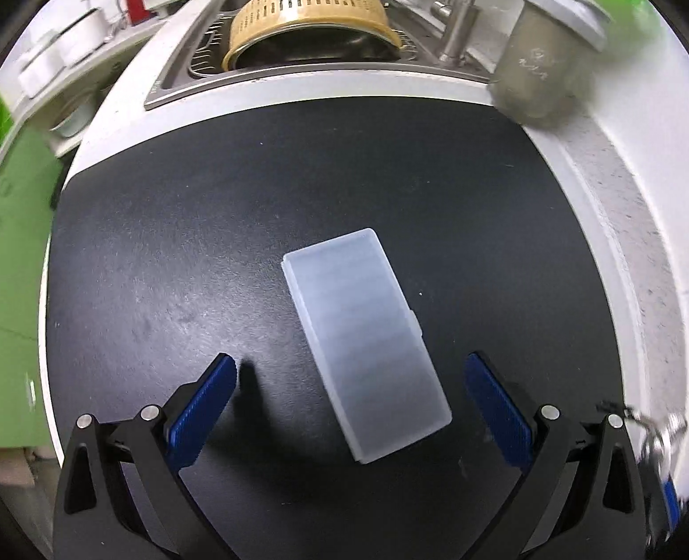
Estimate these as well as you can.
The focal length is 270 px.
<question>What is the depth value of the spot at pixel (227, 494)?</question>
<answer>9.6 centimeters</answer>
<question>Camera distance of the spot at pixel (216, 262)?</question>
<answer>13.3 centimeters</answer>
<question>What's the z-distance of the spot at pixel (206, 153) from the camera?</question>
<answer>15.5 centimeters</answer>
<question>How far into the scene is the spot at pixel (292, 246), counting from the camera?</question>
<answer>13.9 centimeters</answer>
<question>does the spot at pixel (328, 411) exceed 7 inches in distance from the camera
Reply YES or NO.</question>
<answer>NO</answer>
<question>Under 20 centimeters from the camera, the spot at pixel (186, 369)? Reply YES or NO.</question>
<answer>YES</answer>
